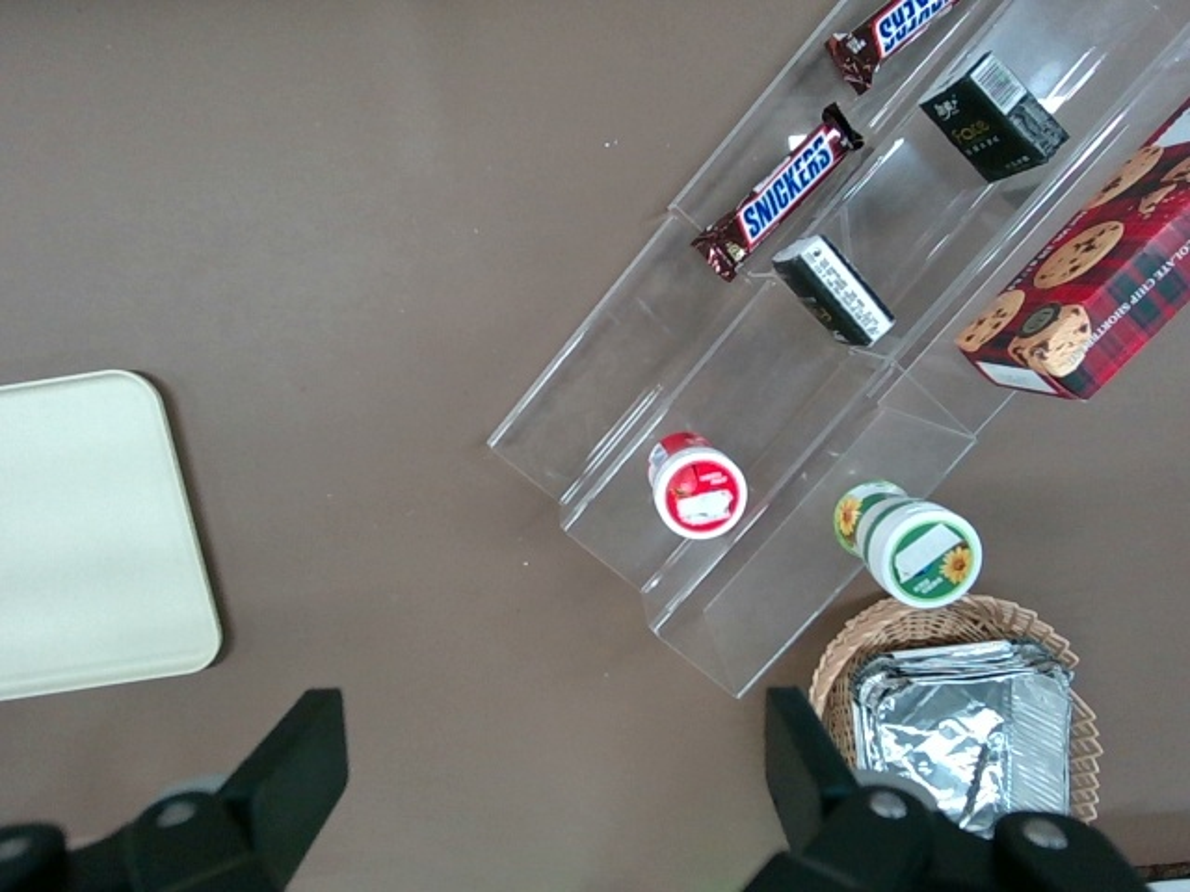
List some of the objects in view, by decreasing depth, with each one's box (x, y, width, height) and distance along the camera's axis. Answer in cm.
round wicker basket: [809, 595, 294, 228]; 63.6 cm
clear acrylic display stand: [489, 0, 701, 695]; 59.8 cm
chocolate candy bar: [692, 104, 171, 177]; 50.4 cm
chocolate candy bar: [774, 236, 120, 110]; 42.6 cm
white green plastic jar: [835, 481, 147, 127]; 37.6 cm

